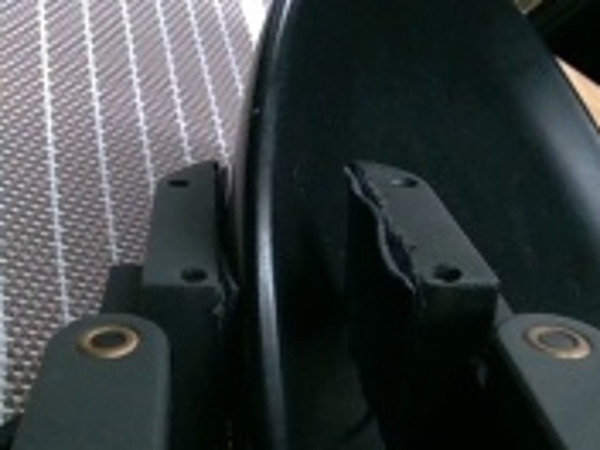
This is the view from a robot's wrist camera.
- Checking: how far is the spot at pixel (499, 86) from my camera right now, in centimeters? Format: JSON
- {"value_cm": 21.7}
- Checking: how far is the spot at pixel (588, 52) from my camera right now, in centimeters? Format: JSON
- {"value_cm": 159.6}
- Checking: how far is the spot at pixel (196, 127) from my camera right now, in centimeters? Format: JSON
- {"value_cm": 19.0}
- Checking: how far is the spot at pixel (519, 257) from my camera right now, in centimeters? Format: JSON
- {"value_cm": 21.6}
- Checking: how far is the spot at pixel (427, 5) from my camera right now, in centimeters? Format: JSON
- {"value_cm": 19.0}
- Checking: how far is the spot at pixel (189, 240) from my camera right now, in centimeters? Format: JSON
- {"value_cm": 8.4}
